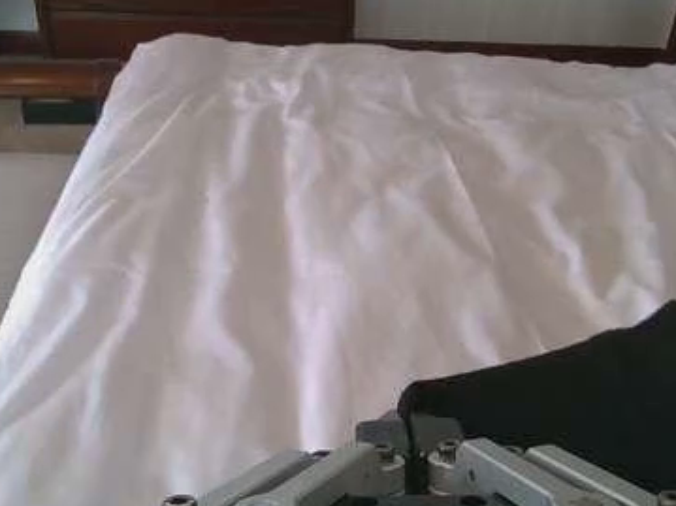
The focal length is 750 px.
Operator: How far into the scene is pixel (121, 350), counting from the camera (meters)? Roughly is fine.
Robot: 0.61 m
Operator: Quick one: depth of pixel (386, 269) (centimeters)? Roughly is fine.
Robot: 73 cm
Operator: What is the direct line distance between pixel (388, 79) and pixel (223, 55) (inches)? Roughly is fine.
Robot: 12 in
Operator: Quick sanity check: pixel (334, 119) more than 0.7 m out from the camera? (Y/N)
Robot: Y
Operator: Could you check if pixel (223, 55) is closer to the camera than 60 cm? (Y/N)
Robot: N
